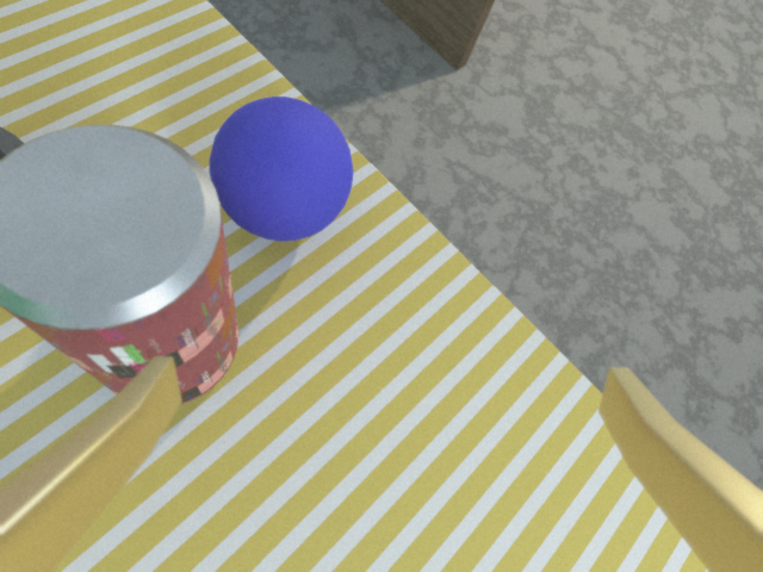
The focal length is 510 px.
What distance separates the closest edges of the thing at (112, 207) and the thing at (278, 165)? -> 26 millimetres
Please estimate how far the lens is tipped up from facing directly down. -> 26°
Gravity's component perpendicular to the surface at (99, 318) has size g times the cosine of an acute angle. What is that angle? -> 45°
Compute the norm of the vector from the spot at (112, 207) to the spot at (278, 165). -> 93 millimetres
